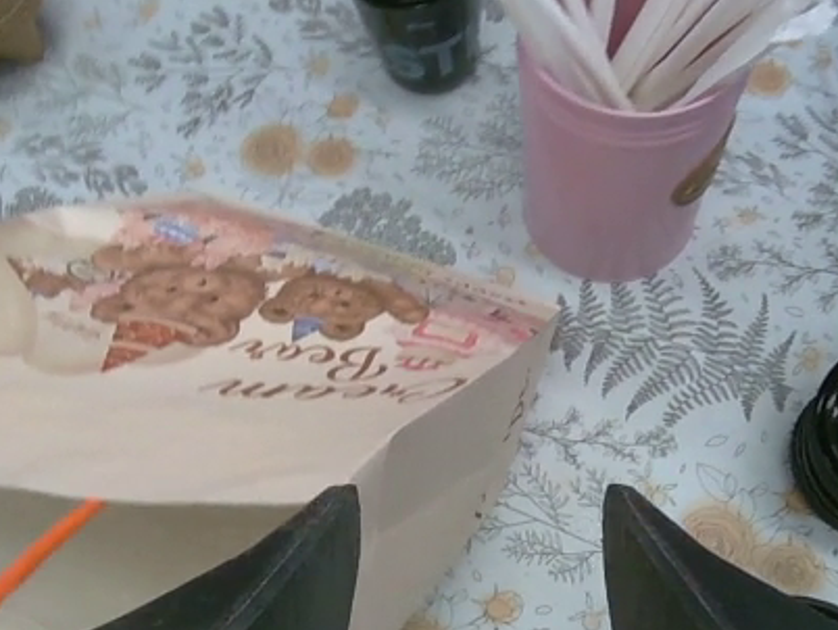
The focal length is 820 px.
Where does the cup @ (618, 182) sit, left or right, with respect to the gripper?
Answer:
right
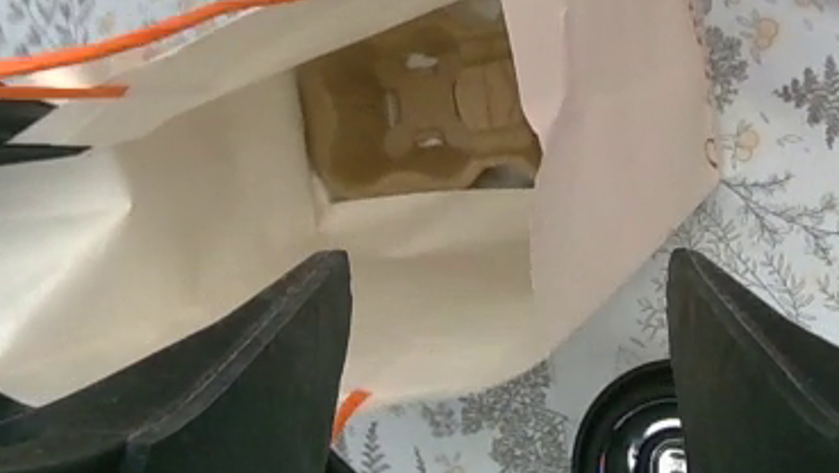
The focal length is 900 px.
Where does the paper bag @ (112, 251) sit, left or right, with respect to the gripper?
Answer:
left
